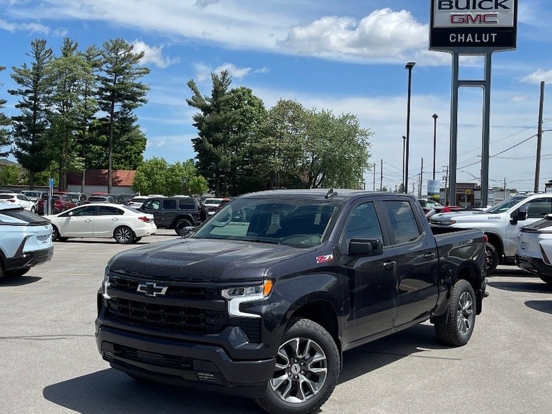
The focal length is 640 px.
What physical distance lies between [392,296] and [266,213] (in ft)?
4.90

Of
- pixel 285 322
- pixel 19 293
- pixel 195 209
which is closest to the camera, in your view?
pixel 285 322

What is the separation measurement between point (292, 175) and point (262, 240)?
2435 inches

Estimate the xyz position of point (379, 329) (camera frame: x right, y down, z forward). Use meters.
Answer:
(1.01, 1.19, 6.28)

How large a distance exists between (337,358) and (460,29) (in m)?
24.6

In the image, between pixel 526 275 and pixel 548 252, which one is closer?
pixel 548 252

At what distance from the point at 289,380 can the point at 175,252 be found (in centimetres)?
144

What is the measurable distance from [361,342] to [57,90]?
65.4 meters

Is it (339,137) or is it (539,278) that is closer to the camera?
(539,278)

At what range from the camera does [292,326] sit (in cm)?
511

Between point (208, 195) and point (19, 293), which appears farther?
point (208, 195)

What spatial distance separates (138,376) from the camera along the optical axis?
17.4 feet

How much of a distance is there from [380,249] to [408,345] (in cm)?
232

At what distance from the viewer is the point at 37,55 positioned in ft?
214

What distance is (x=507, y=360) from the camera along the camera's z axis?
720cm

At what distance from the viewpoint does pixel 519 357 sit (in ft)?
24.3

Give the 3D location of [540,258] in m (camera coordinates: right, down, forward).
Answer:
(5.15, 1.01, 12.70)

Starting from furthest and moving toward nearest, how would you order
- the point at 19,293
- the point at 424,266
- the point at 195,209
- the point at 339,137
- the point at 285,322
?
the point at 339,137 → the point at 195,209 → the point at 19,293 → the point at 424,266 → the point at 285,322

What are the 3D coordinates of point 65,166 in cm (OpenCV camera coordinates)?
(-2260, -439, 6846)

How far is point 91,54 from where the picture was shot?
70.8m

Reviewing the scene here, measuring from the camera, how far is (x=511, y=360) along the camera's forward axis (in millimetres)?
7234

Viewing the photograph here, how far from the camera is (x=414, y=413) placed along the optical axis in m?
5.37

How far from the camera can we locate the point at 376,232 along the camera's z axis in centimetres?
650
